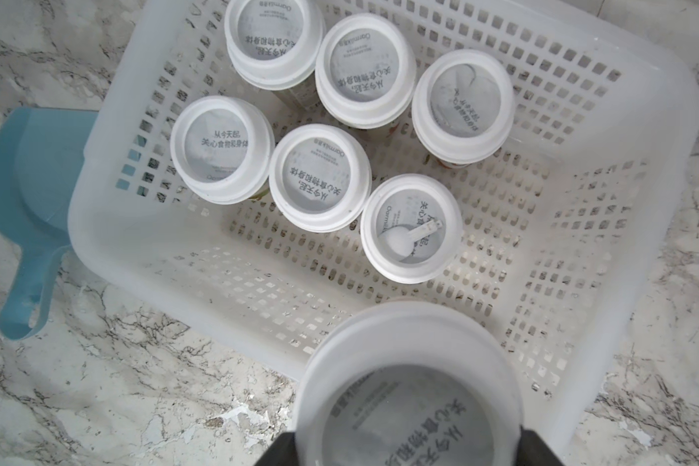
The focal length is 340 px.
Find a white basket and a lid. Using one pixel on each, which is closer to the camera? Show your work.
White basket: at (570, 202), depth ≈ 27.8 cm
Lid: at (367, 59), depth ≈ 22.7 cm
Comparison: 22.7 < 27.8
Answer: lid
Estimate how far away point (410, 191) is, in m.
0.231
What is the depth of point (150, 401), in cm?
32.1
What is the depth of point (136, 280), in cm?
21.0
